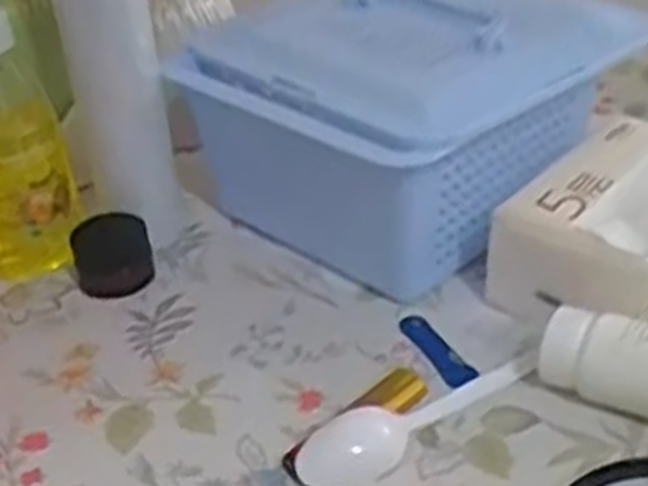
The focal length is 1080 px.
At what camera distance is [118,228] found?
627 mm

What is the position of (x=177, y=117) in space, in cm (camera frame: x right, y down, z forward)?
(-9.8, -8.4, 72.4)

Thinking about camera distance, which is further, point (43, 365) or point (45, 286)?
point (45, 286)

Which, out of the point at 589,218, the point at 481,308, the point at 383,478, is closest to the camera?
the point at 383,478

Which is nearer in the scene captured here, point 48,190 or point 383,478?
point 383,478

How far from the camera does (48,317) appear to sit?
607 mm

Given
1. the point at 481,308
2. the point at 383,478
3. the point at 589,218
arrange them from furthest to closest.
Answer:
the point at 481,308 → the point at 589,218 → the point at 383,478

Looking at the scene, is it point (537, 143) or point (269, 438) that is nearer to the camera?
point (269, 438)

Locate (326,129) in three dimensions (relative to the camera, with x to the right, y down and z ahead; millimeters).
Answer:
(1, -58, 556)

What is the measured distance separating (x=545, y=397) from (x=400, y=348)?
81mm

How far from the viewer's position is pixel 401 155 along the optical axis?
1.716ft

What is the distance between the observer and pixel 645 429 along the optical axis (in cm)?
50.1

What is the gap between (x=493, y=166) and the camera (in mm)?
595

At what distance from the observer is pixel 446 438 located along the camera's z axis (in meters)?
0.502

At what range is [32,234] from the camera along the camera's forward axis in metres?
0.625

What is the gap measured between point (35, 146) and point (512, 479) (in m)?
0.322

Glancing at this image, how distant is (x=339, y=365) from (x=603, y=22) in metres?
0.238

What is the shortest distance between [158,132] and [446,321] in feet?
0.697

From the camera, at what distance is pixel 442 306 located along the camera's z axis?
59.1 centimetres

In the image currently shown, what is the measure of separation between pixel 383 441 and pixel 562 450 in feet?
0.264

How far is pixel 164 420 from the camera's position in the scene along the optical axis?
52.4 centimetres

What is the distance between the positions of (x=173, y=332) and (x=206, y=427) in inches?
3.26

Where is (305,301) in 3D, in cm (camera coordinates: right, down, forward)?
(-1.0, 3.2, 59.8)
